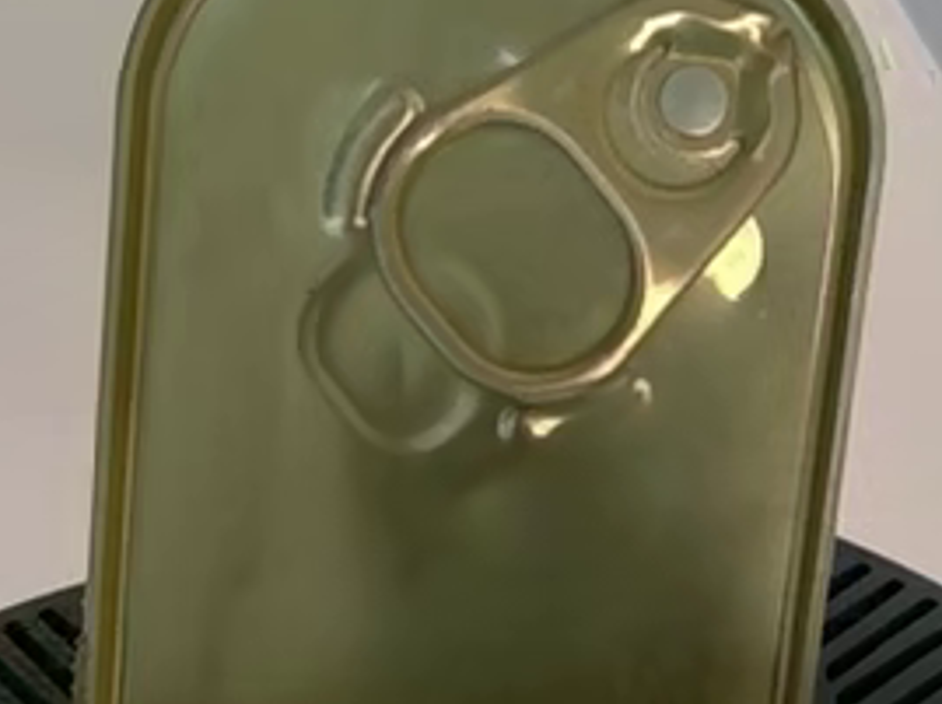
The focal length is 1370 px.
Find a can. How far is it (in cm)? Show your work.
Position in the image: (499, 162)
Opposite edges: (97, 489), (824, 570)
Apparent span = √((824 − 97)² + (570 − 489)²) = 731 px
True span ≈ 5.3 cm
Depth = focal length × true span ÷ apparent span = 1370 × 5.3 ÷ 731 = 9.9 cm
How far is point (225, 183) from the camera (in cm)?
9.5
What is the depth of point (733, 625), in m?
0.098
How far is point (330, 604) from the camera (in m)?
0.098
